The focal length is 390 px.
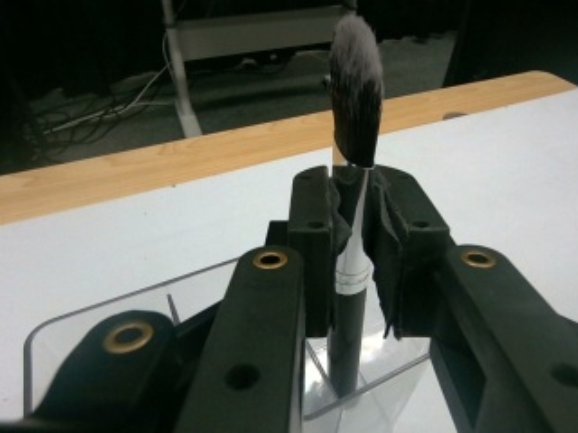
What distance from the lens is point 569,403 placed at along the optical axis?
4.3cm

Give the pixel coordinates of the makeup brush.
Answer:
[353, 109]

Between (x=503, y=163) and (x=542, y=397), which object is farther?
(x=503, y=163)

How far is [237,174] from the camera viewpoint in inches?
14.21

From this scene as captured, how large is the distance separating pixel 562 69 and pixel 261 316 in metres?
1.32

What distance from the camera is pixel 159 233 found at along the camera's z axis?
11.99 inches

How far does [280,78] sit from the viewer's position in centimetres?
212.8

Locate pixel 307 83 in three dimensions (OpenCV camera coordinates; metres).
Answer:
(0.105, -0.706, 2.083)

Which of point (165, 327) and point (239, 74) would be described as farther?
point (239, 74)

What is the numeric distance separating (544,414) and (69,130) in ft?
6.48

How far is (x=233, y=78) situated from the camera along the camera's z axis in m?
2.13

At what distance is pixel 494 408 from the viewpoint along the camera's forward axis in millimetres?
55

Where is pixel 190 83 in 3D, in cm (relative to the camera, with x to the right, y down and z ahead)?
(-50.1, -68.4, 206.4)

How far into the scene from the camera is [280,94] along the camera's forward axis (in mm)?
1992

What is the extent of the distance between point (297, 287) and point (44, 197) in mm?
369

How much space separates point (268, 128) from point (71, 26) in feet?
5.62

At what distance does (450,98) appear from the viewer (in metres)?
0.52

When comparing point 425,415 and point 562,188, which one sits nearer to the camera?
point 425,415
